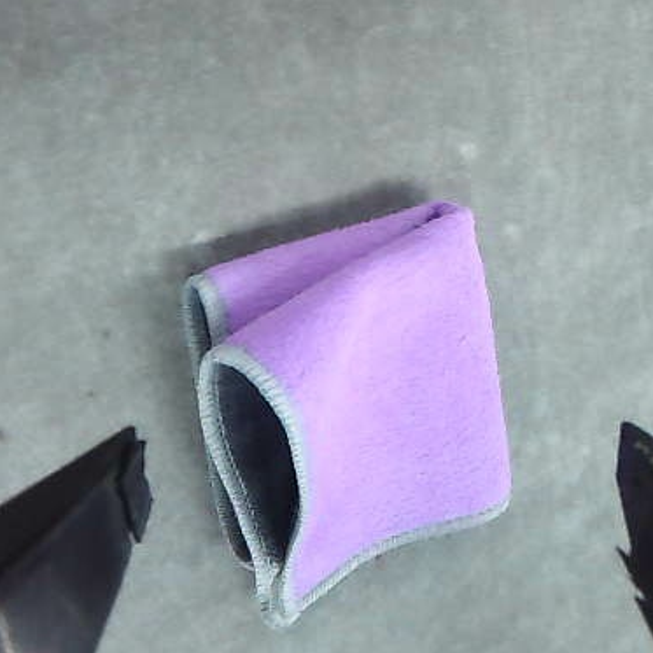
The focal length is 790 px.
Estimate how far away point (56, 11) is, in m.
0.251
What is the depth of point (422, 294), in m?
0.287
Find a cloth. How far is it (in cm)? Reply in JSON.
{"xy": [342, 345], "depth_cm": 25.8}
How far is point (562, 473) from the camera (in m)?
0.390
